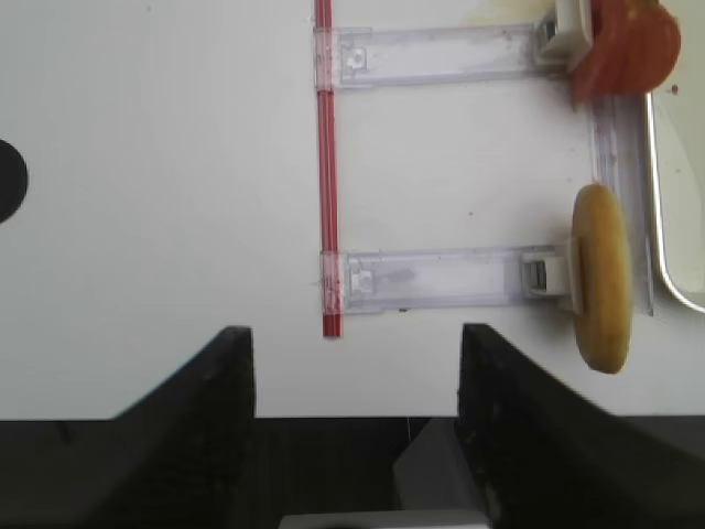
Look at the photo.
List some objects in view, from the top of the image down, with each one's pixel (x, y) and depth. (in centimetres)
1. red toy tomato: [637, 43]; 27.5 cm
2. clear plastic strip: [344, 58]; 33.9 cm
3. white tray: [674, 110]; 32.4 cm
4. clear plastic strip: [618, 152]; 32.5 cm
5. black round object: [13, 173]; 34.6 cm
6. clear plastic strip: [369, 282]; 32.9 cm
7. red stick: [332, 324]; 32.9 cm

